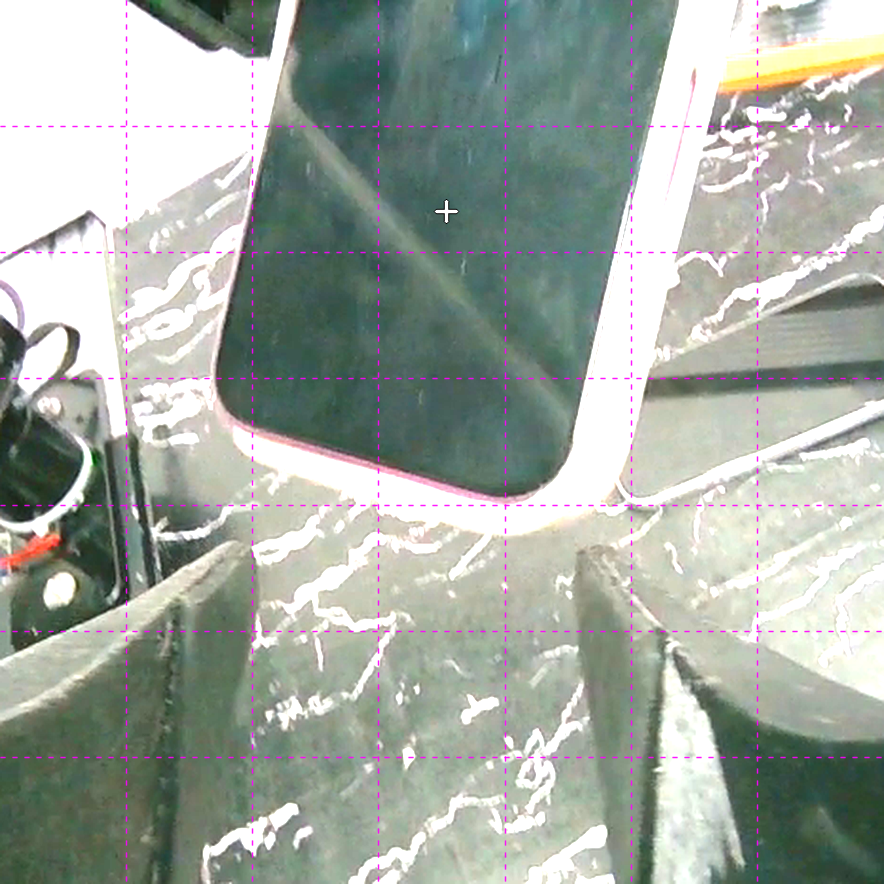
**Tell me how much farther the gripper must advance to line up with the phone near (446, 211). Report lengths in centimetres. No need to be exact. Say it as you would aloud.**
two centimetres

